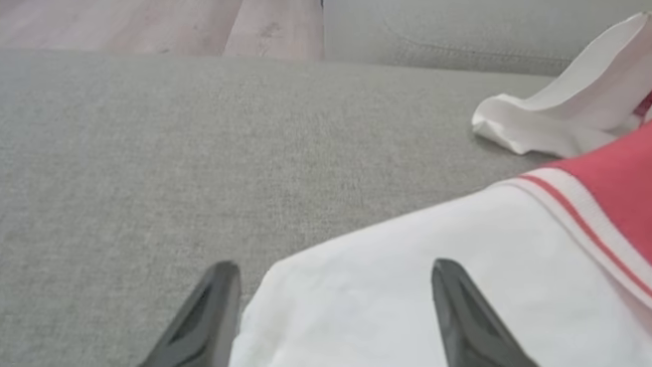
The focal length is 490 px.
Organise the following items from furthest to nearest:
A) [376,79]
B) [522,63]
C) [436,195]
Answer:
[522,63] > [376,79] > [436,195]

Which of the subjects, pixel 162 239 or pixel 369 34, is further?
pixel 369 34

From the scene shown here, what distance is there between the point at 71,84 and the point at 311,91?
14.0 centimetres

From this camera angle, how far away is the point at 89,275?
15.9 centimetres

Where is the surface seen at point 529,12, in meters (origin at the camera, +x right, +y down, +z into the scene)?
(0.234, -0.196, 0.575)

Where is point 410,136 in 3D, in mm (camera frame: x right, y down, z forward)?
(44, -24, 252)

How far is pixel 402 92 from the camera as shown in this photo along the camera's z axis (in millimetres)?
306

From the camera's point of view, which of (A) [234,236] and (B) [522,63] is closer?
(A) [234,236]

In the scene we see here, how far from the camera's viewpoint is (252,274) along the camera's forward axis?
0.538 feet

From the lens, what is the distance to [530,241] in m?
0.151

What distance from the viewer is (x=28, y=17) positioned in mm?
1426

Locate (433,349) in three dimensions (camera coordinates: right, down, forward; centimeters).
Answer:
(3.1, 4.7, 13.4)

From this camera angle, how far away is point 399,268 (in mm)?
150

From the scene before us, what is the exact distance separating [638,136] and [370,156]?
10.9cm

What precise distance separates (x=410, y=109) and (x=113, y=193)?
0.542 ft

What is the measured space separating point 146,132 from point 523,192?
17.3cm

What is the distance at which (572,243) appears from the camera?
0.491 ft

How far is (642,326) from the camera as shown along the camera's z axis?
13.4 centimetres

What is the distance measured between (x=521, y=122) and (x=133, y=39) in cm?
132.2

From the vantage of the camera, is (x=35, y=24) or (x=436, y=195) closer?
(x=436, y=195)

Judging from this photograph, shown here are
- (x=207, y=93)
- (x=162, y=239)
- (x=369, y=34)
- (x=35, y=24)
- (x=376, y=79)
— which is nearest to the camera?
(x=162, y=239)

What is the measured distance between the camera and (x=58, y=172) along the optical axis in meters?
0.207

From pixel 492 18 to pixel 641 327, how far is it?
491mm
